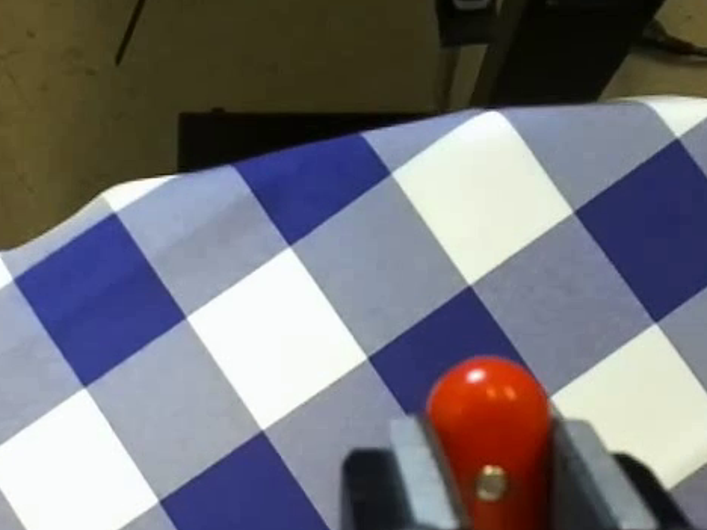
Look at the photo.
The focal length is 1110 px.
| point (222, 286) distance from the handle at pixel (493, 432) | 8.2in |
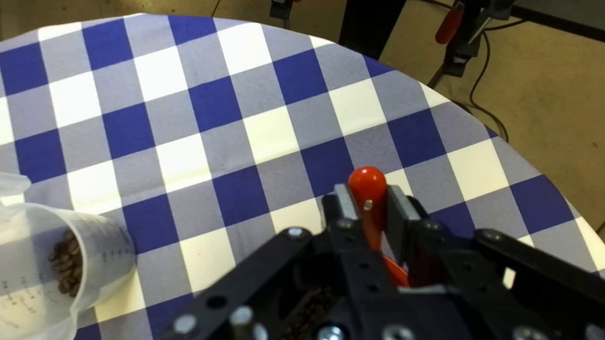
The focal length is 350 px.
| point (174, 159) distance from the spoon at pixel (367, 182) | 8.1in |
